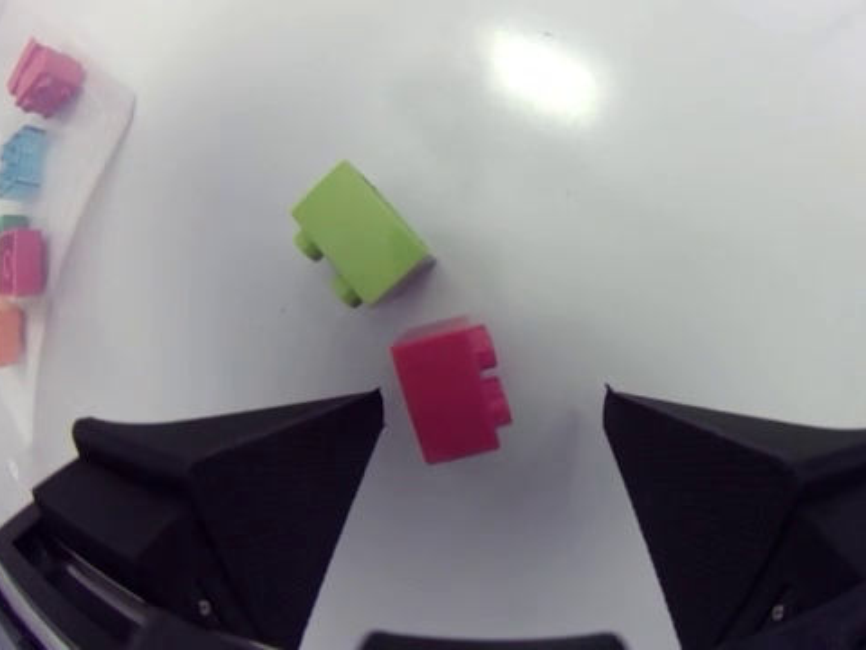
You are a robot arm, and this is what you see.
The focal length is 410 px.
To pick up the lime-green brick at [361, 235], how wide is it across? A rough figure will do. 2 cm
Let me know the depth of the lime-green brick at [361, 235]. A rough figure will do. 9 cm
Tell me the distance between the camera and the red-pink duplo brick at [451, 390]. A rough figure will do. 10 cm
